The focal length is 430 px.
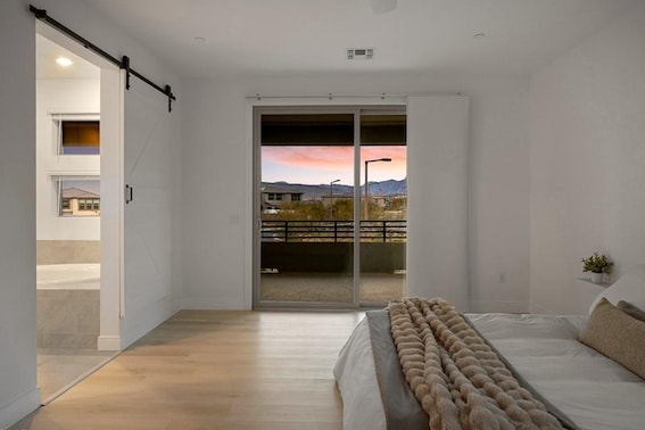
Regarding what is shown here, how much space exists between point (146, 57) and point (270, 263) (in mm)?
2583

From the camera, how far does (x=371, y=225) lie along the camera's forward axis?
509 cm

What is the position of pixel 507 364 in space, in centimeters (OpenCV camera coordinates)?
(88, 71, 205)

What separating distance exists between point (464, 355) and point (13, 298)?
2.44 m

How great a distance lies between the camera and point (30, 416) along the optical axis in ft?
8.26

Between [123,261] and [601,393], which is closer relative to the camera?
[601,393]

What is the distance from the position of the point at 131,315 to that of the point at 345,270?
7.82ft

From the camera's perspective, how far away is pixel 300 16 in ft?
10.9

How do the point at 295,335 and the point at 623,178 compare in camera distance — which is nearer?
the point at 623,178

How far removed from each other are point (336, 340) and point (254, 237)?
1.72 m

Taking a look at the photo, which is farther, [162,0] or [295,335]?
[295,335]

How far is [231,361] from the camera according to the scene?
339cm

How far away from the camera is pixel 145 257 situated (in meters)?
4.11

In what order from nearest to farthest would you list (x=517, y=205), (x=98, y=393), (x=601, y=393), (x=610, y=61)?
(x=601, y=393) < (x=98, y=393) < (x=610, y=61) < (x=517, y=205)

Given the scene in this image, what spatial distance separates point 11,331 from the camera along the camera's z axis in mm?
2437

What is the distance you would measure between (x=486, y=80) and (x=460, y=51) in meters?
0.93

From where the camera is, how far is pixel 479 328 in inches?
106

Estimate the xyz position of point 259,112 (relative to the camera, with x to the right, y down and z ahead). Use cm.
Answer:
(-73, -121, 505)

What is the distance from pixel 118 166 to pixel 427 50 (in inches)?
117

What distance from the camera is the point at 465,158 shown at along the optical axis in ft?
15.8

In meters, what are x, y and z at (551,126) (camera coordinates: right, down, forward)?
(2.32, -0.89, 4.34)

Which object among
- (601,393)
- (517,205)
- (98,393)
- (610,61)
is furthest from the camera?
(517,205)

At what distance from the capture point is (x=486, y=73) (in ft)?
15.6
